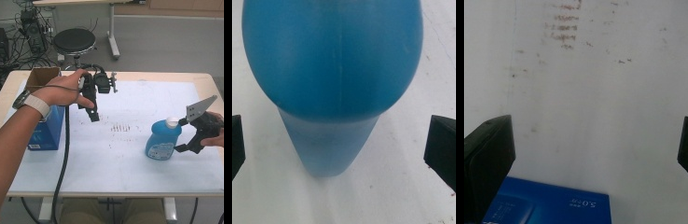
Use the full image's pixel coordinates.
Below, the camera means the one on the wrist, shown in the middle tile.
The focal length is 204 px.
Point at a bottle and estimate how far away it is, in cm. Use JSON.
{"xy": [332, 70], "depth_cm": 4.6}
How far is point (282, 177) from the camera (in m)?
0.195
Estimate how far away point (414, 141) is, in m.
0.205
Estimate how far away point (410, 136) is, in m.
0.207
